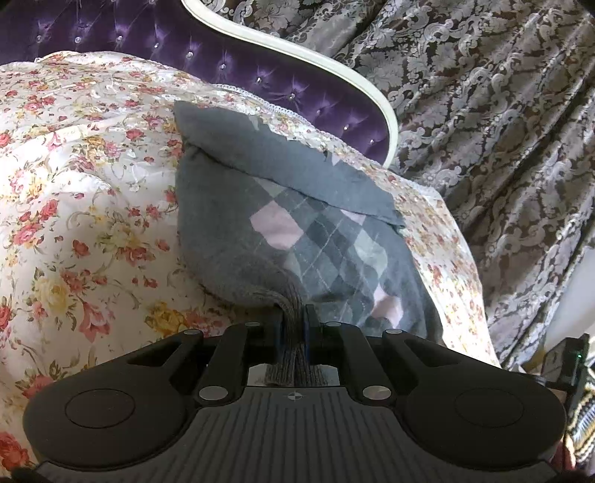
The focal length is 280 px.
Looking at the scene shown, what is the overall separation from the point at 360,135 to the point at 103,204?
0.688 metres

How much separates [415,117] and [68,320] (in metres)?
0.909

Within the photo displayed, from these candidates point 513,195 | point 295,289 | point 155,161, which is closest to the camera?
point 295,289

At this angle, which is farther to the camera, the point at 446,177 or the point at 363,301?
the point at 446,177

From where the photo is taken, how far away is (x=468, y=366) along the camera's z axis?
0.061 m

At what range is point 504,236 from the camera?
656 mm

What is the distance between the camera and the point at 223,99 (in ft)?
1.526

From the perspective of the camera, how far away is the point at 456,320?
46.4 centimetres

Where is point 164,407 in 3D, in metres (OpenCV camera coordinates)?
(-0.029, 0.036, 0.050)

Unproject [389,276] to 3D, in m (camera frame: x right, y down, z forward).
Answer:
(0.121, 0.036, 0.332)

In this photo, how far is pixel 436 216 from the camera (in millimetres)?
747

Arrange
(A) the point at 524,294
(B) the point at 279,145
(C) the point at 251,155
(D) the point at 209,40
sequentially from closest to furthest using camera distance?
1. (C) the point at 251,155
2. (B) the point at 279,145
3. (D) the point at 209,40
4. (A) the point at 524,294

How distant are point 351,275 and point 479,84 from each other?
784mm

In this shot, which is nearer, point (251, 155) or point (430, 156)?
point (251, 155)

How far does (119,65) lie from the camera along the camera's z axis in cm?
35.8

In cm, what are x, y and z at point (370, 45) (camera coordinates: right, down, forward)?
(21.8, -56.7, 59.7)

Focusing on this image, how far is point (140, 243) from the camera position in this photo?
195mm

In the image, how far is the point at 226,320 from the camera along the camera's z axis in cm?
18.8

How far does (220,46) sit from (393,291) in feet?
2.050

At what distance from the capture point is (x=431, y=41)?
51.6 centimetres

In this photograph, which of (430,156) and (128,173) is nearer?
(128,173)

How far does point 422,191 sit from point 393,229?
477 mm

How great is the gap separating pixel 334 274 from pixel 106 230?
0.705 ft
